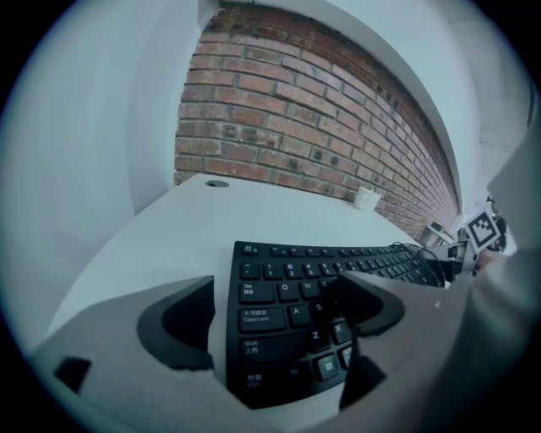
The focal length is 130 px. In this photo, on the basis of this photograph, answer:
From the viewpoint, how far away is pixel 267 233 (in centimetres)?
19.7

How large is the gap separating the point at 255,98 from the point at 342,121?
321 millimetres

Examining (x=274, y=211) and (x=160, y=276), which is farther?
(x=274, y=211)

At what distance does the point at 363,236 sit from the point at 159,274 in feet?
1.230

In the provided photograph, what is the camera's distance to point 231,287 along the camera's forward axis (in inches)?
3.80

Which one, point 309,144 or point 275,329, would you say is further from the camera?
point 309,144

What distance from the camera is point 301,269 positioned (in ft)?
0.364

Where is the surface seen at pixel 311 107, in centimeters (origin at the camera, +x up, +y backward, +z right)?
(36.3, -34.7, 13.0)

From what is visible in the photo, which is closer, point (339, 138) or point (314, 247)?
point (314, 247)

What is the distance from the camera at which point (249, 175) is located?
42.9 centimetres

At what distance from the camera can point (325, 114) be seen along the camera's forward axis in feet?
1.190

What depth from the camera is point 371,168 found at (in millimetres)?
492

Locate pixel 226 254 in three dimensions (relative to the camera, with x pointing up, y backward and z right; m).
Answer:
(-0.047, -0.141, -0.054)

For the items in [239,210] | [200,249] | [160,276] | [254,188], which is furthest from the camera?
[254,188]

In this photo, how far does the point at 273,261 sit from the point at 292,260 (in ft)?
0.061

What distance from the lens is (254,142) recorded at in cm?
38.0

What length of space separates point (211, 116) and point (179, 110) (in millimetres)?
114

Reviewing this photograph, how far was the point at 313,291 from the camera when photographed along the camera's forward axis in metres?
0.096

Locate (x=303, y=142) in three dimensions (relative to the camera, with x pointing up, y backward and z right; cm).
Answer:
(25.3, -40.3, 10.7)

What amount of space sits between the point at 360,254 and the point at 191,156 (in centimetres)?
50.6

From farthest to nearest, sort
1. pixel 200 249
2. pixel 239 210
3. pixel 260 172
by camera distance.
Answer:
1. pixel 260 172
2. pixel 239 210
3. pixel 200 249

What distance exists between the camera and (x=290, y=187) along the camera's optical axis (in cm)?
47.6

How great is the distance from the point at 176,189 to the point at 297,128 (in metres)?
0.406
